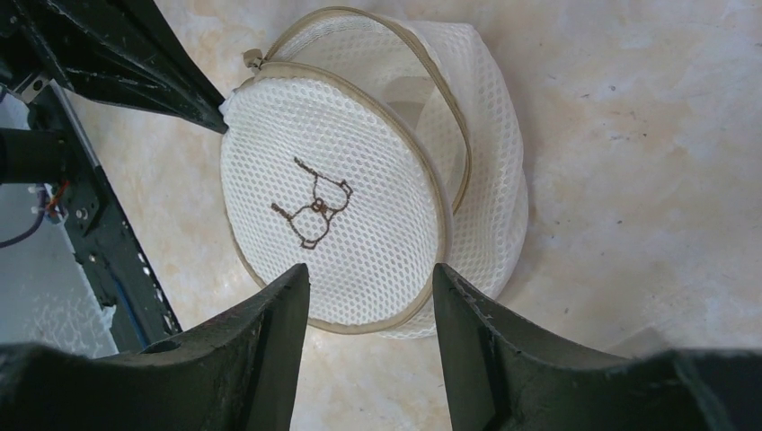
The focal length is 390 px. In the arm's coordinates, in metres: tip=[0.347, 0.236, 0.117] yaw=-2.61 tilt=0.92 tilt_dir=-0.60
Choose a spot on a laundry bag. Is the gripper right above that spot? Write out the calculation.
Laundry bag: at (374, 188)
Spot straight below the gripper: (429, 251)
Offset right in the picture ≈ -0.029 m
Offset up in the picture ≈ 0.033 m
Picture right, in the arm's axes = (cos(yaw), sin(yaw)) = (cos(-2.61), sin(-2.61)) = (-0.862, -0.507)
Picture up, in the arm's axes = (-sin(yaw), cos(yaw)) = (0.507, -0.862)
Move = offset right × picture right + offset up × picture up = -0.029 × (-0.862, -0.507) + 0.033 × (0.507, -0.862) = (0.042, -0.014) m
New position = tip + move = (0.347, 0.236) + (0.042, -0.014) = (0.389, 0.222) m
Distance to move = √(0.042² + (-0.014)²) = 0.044 m
Lined up (within 0.02 m)? 0.044 ≥ 0.02, so no
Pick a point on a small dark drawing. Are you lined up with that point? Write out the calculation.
Small dark drawing: at (313, 215)
Spot straight below the gripper: (429, 251)
Offset right in the picture ≈ -0.073 m
Offset up in the picture ≈ 0.016 m
Picture right, in the arm's axes = (cos(yaw), sin(yaw)) = (cos(-2.61), sin(-2.61)) = (-0.862, -0.507)
Picture up, in the arm's axes = (-sin(yaw), cos(yaw)) = (0.507, -0.862)
Move = offset right × picture right + offset up × picture up = -0.073 × (-0.862, -0.507) + 0.016 × (0.507, -0.862) = (0.071, 0.023) m
New position = tip + move = (0.347, 0.236) + (0.071, 0.023) = (0.418, 0.259) m
Distance to move = √(0.071² + 0.023²) = 0.075 m
Lined up (within 0.02 m)? 0.075 ≥ 0.02, so no
